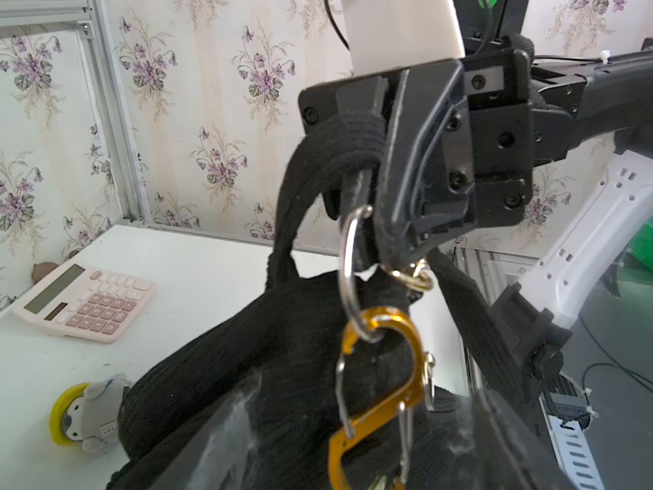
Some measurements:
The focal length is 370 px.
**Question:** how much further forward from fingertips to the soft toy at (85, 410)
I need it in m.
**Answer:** 0.19 m

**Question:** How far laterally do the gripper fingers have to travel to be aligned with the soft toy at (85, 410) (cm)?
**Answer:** Left 29 cm

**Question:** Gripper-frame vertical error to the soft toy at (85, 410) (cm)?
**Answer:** Down 27 cm

